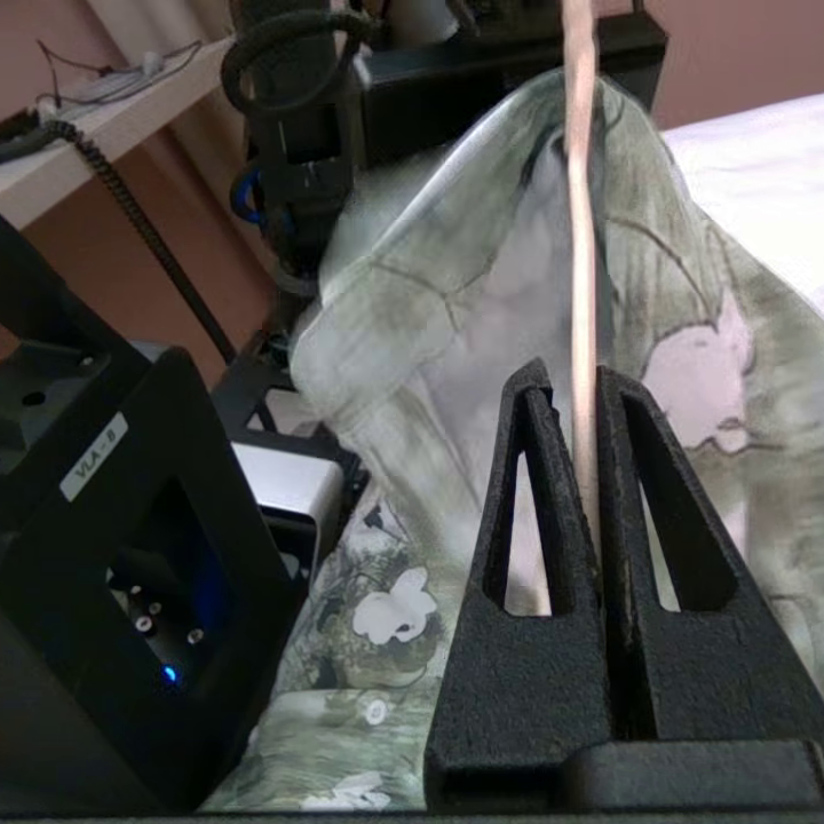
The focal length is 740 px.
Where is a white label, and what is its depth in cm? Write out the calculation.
Location: (113, 433)
Edges: (63, 496), (125, 419)
Size in the image = √((125 - 63)² + (496 - 419)²) = 99 px
True size ≈ 3.7 cm
Distance = focal length × true size / size in the image = 740 × 3.7 / 99 = 27.7 cm
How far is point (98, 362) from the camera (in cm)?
28.8
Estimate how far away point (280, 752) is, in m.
0.367
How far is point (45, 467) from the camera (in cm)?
26.3
